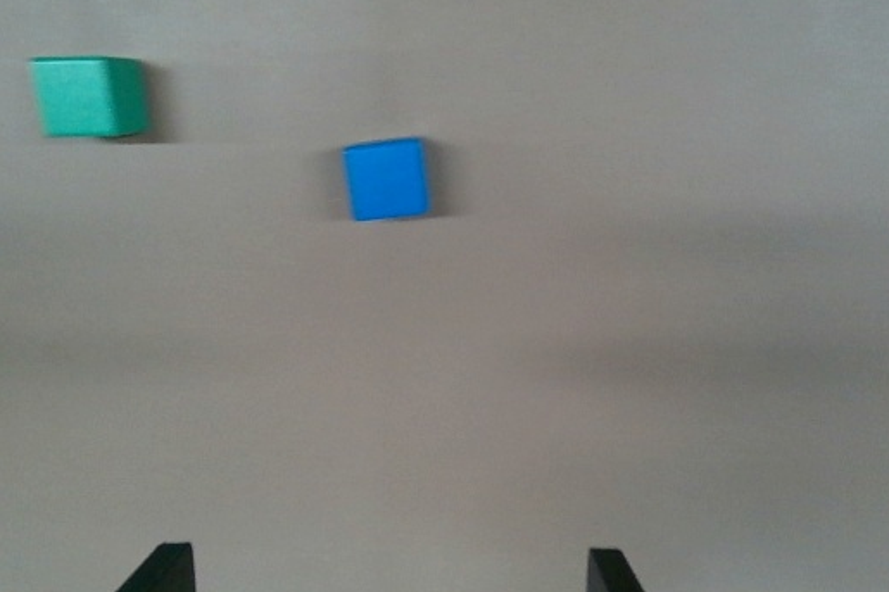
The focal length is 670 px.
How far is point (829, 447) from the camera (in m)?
0.546
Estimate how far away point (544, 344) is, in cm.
52.6
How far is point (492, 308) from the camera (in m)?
0.518
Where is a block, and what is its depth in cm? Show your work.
Location: (87, 94)
Edge pixels: (89, 57), (89, 135)
Apparent span = 135 - 57 = 78 px
Real span ≈ 4.8 cm
Distance from the camera = focal length * real span / apparent span = 670 * 4.8 / 78 = 41.2 cm
